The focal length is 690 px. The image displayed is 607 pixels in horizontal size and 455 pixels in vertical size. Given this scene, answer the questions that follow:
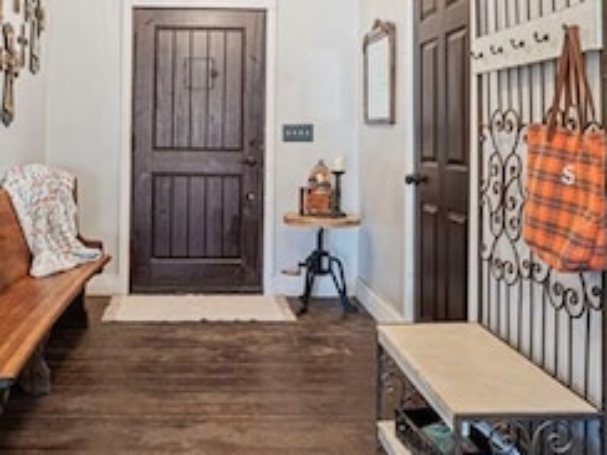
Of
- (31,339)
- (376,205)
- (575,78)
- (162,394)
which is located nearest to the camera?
(575,78)

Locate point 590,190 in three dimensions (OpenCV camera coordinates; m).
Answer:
(0.69, -0.11, 1.79)

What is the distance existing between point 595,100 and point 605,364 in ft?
2.17

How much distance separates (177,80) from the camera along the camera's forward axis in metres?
4.43

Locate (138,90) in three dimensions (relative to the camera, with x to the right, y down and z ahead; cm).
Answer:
(-111, -92, 441)

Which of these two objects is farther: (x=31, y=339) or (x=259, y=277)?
(x=259, y=277)

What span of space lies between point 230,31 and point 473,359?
299cm

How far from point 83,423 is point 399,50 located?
7.80ft

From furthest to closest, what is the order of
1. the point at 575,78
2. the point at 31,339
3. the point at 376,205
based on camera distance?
1. the point at 376,205
2. the point at 31,339
3. the point at 575,78

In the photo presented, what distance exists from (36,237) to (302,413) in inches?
62.6

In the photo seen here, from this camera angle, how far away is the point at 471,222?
2.71 m

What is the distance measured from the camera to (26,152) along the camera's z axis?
12.8 ft

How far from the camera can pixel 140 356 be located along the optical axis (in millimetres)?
3319

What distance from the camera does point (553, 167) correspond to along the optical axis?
1.90 metres

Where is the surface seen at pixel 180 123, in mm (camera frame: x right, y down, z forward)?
(-831, -707, 4482)

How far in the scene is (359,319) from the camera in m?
4.18

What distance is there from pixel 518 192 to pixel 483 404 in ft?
2.51

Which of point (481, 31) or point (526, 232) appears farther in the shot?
point (481, 31)

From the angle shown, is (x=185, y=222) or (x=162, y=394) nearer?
(x=162, y=394)

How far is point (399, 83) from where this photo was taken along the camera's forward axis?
3.67 m

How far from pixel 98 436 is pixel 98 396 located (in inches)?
14.2

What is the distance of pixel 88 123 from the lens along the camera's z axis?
4.41 m

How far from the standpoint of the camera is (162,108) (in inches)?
175
